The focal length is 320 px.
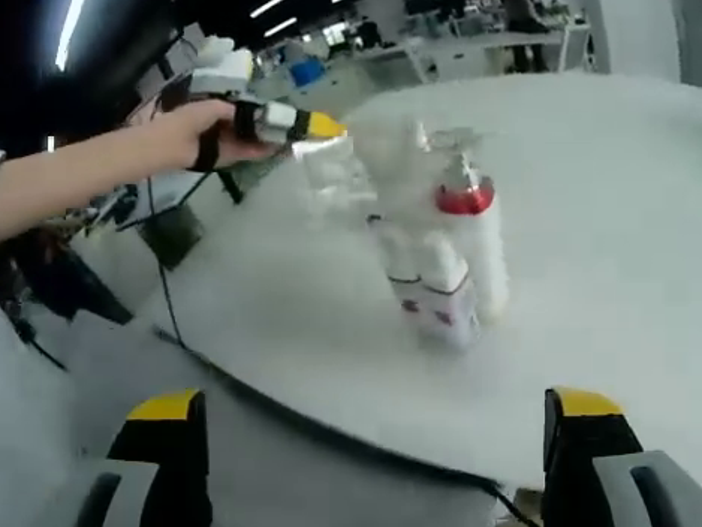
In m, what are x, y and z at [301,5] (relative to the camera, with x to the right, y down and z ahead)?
(-0.934, -4.366, 4.023)

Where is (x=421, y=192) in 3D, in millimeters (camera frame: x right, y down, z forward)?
(51, -52, 222)

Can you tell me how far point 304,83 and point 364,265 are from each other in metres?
3.117

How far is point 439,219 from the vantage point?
21.7 cm

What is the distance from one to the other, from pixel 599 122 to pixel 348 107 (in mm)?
2528

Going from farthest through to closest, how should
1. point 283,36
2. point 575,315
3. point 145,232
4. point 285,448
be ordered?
1. point 283,36
2. point 145,232
3. point 285,448
4. point 575,315

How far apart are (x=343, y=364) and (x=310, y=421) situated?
6.5 cm

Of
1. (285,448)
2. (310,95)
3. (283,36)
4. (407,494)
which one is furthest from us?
(283,36)

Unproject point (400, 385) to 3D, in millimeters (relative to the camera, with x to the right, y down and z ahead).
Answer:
(41, 106, 257)

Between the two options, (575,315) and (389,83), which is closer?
(575,315)

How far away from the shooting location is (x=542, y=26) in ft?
6.174

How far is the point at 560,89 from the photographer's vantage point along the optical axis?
66.2cm

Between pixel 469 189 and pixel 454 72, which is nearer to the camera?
pixel 469 189

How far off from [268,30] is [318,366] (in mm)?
6052

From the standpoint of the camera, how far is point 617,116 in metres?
0.453

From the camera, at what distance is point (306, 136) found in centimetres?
34.5

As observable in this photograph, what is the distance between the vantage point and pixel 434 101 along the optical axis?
0.882 m

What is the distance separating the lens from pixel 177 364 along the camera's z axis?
1.280 ft

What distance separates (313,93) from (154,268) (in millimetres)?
2136

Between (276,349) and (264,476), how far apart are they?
146 millimetres

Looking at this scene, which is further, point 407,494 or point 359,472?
point 359,472

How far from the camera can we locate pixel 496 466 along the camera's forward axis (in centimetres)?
17.4

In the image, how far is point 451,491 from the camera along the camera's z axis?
176 mm
